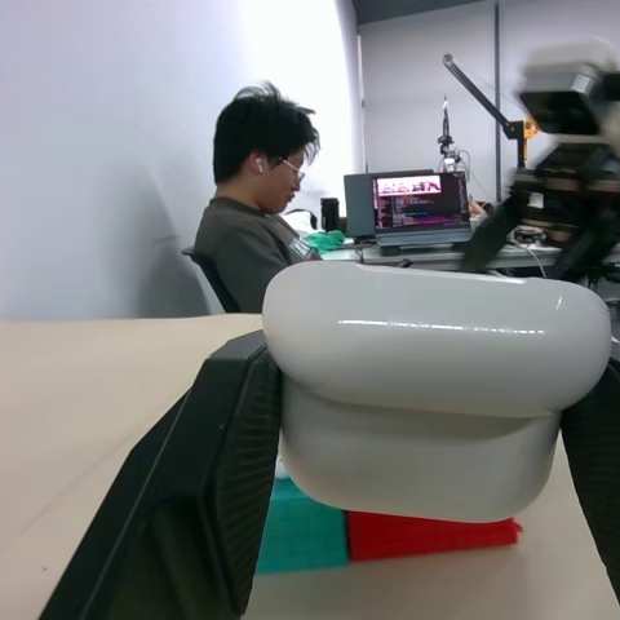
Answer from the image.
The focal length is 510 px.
Need the farther of the case and the person from the camera.
A. the person
B. the case
Answer: A. the person
I need the actual distance from the case to the person, not the on-screen one.
A. 160.5 cm
B. 108.5 cm
Answer: B. 108.5 cm
How wide must the gripper open to fit around the case?
A. 7.3 cm
B. 4.5 cm
Answer: B. 4.5 cm
